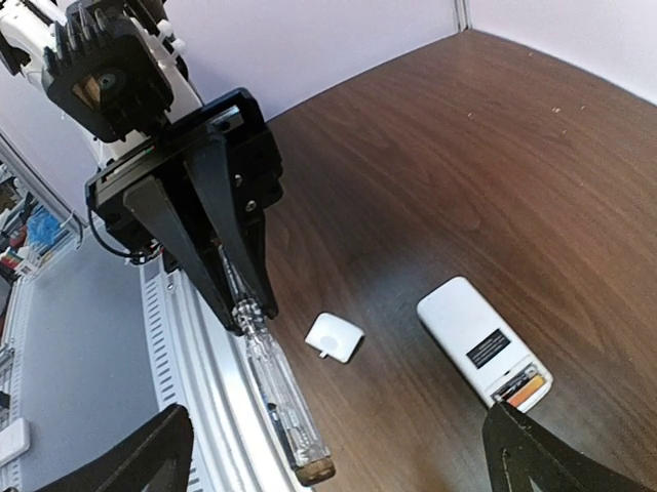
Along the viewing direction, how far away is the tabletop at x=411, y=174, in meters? It's 0.424 m away.
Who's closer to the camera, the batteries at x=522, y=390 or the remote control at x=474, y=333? The nearer one is the batteries.
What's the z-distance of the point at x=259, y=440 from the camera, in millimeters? Approximately 278 mm.
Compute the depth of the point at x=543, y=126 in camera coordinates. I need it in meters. Roughly 0.410 m from the viewpoint.
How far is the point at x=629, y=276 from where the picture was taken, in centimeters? About 25.6 cm from the camera.
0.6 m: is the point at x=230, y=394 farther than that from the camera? No.
